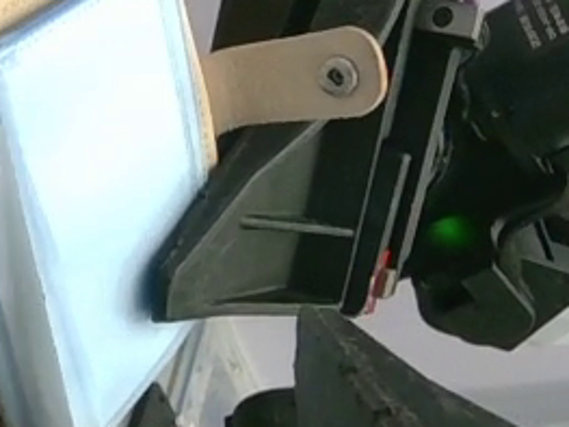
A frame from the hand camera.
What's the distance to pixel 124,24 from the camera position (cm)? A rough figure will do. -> 18
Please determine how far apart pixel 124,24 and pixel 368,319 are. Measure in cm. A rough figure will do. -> 73
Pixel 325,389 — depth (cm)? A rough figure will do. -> 12
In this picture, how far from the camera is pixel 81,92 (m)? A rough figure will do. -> 0.17
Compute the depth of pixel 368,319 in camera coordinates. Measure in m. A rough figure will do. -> 0.89
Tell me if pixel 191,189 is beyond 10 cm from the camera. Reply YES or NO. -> YES.
